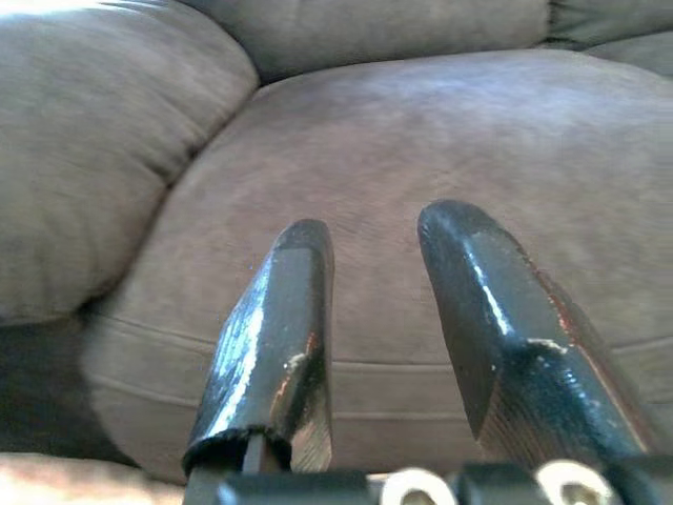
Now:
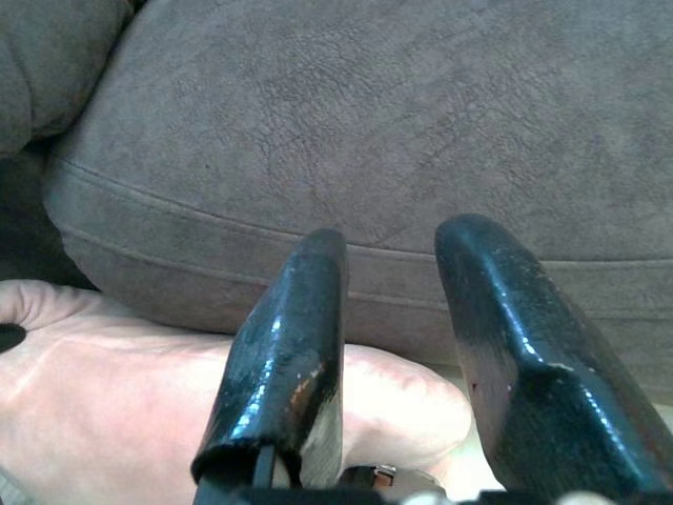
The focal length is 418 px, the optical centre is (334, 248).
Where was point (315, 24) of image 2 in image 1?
[323, 190]
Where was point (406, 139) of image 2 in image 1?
[411, 268]
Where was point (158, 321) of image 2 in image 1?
[175, 479]
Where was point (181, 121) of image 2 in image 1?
[217, 272]
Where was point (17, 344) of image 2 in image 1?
out of view
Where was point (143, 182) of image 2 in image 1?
[183, 328]
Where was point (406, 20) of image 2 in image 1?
[394, 182]
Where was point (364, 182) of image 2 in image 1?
[382, 307]
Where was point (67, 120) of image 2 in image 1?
[115, 280]
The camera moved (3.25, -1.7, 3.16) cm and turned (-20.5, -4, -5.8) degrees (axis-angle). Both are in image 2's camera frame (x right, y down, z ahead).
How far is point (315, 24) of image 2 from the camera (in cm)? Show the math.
In image 1: (323, 190)
Lens distortion: small
Corrected for the turn = (323, 190) rotated by (20.5, 4, 5.8) degrees = (368, 23)
Parallax in x = 368 − 315 = 53 px
Pixels from centre = 368 − 334 = 34 px
Depth = (focal length × move right − pixels from centre × move ahead) / parallax = (418 × 3.25 − 34 × 3.16) / 53 = (1358.5 − 107.44) / 53 = 1251.06 / 53 = 23.6 cm
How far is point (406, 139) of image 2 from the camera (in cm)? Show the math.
In image 1: (411, 268)
Lens distortion: small
Corrected for the turn = (411, 268) rotated by (20.5, 4, 5.8) degrees = (451, 123)
Parallax in x = 451 − 406 = 45 px
Pixels from centre = 451 − 334 = 117 px
Depth = (focal length × move right − pixels from centre × move ahead) / parallax = (418 × 3.25 − 117 × 3.16) / 45 = (1358.5 − 369.72) / 45 = 988.78 / 45 = 22.0 cm
